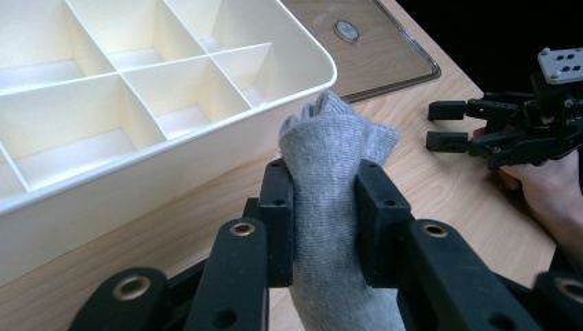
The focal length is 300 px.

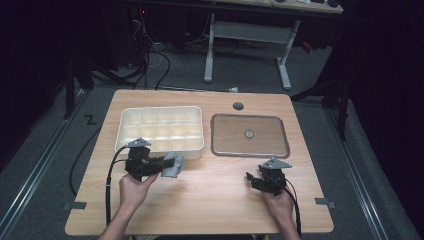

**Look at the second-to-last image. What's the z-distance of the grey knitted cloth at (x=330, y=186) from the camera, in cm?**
9.2

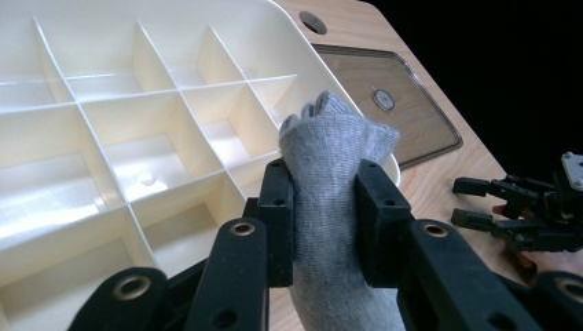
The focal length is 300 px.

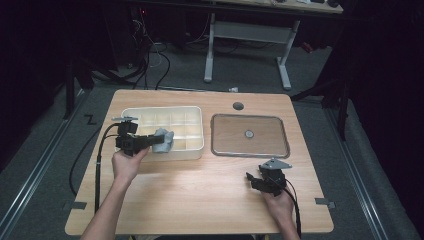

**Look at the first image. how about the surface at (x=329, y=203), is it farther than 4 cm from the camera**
Yes.

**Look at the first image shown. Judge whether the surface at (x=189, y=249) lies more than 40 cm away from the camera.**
No.

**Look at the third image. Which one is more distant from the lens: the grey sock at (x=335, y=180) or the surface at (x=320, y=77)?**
surface at (x=320, y=77)

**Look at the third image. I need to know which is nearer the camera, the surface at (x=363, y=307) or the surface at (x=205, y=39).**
surface at (x=363, y=307)

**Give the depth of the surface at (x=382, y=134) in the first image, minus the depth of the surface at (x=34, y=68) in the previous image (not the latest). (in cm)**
-11.4

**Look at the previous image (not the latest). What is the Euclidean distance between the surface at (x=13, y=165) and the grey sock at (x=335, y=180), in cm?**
22.8

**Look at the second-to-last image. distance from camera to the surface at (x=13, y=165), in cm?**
20.1

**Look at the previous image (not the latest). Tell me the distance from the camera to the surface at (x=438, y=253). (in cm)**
6.7

